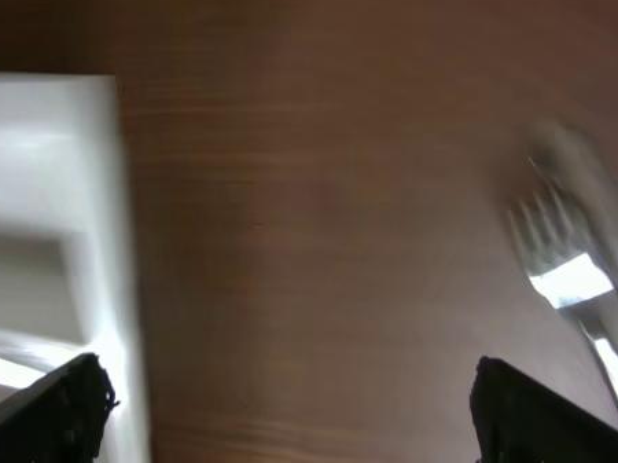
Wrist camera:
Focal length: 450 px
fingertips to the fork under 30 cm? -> yes
